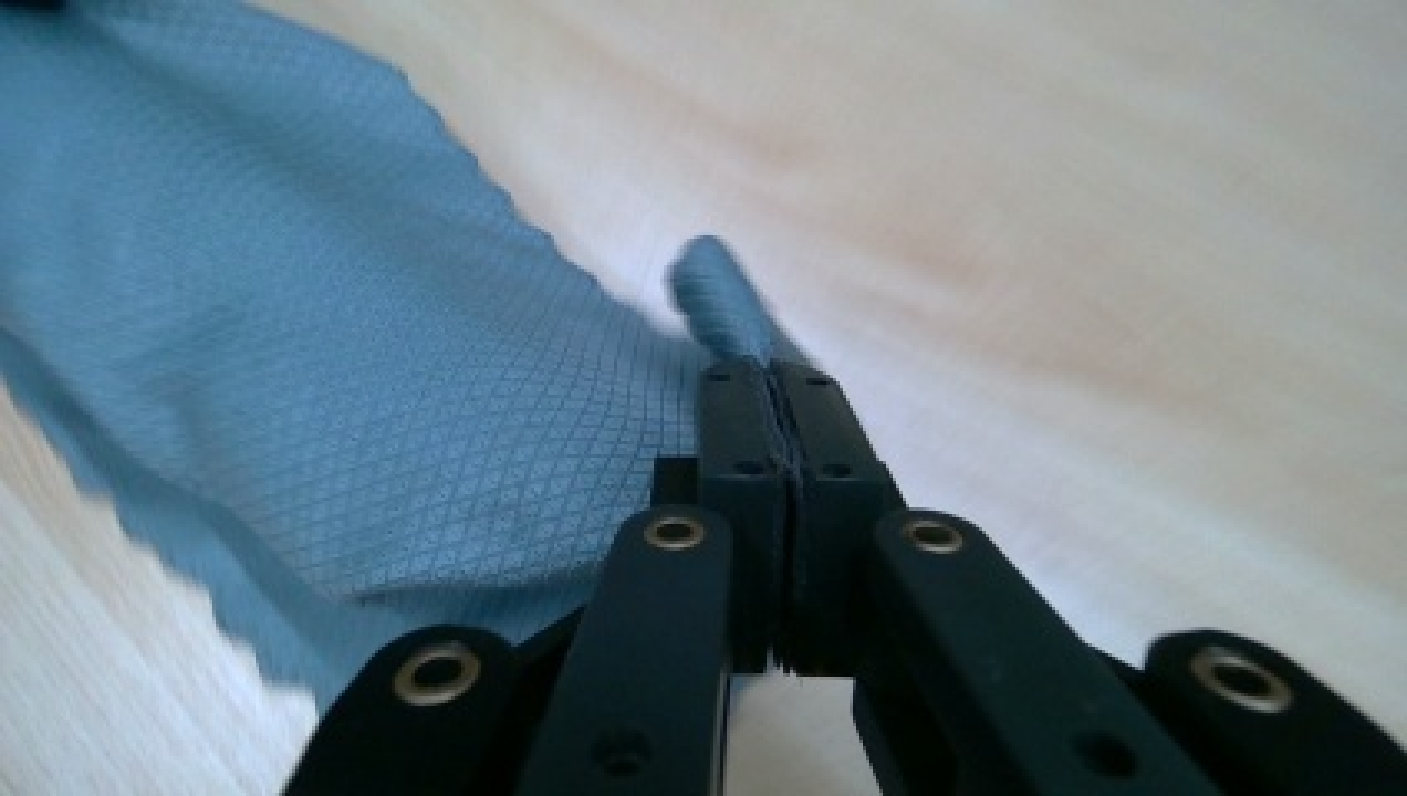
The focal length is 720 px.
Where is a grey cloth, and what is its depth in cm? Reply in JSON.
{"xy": [363, 406], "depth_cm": 10.2}
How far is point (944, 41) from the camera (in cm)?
20.3
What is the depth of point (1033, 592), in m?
0.06
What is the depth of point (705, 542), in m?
0.07
